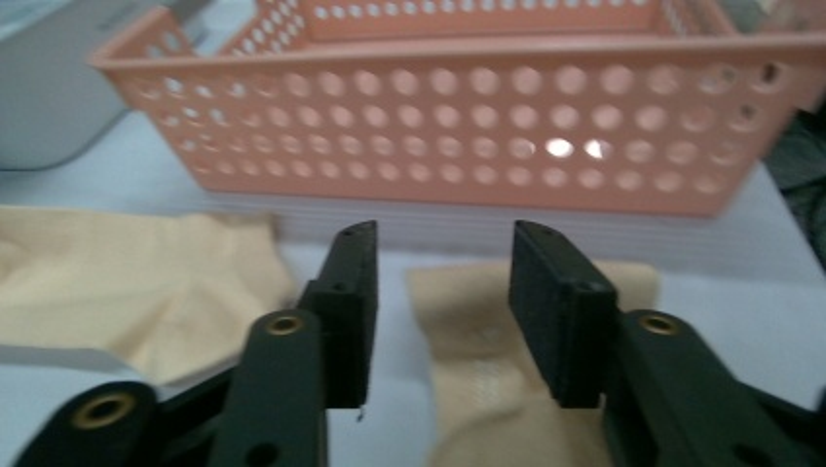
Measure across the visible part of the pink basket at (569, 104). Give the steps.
Physical size ≈ 27.2 cm
Edges: (135, 107), (811, 107)
Apparent size = 811 - 135 = 676 px
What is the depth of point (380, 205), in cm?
21.9
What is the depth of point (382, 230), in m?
0.207
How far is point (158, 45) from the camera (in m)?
0.217
